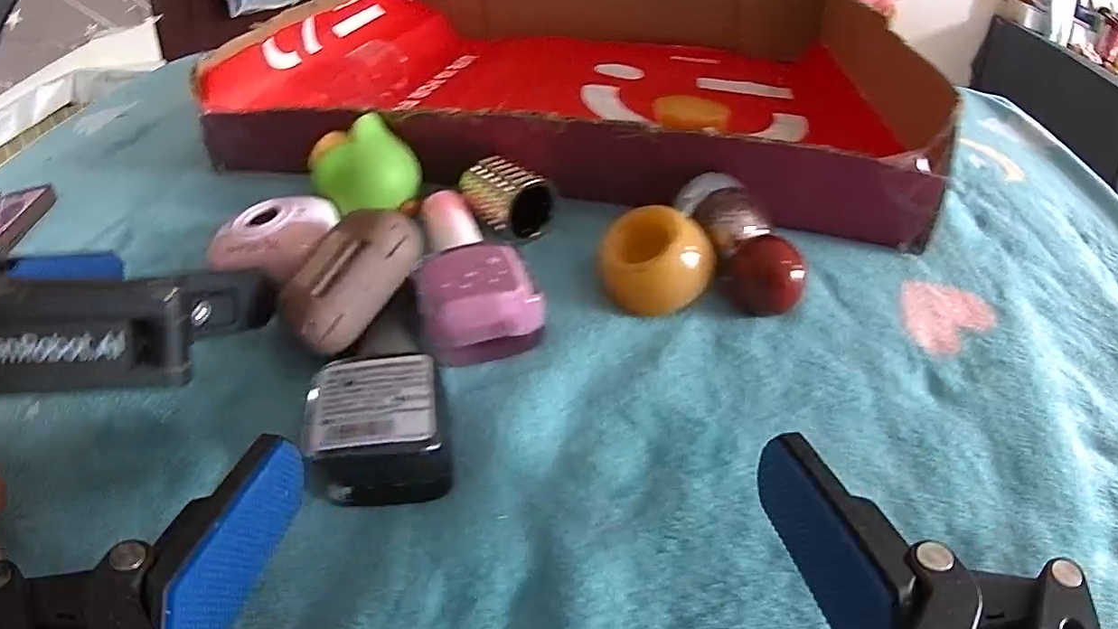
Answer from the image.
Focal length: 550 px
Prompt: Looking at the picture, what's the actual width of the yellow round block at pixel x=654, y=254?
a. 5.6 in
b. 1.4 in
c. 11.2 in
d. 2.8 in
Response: b

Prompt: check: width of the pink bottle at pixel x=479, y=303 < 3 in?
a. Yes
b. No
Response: a

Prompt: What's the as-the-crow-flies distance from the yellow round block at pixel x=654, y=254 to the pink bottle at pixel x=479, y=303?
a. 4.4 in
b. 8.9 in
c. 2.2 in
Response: c

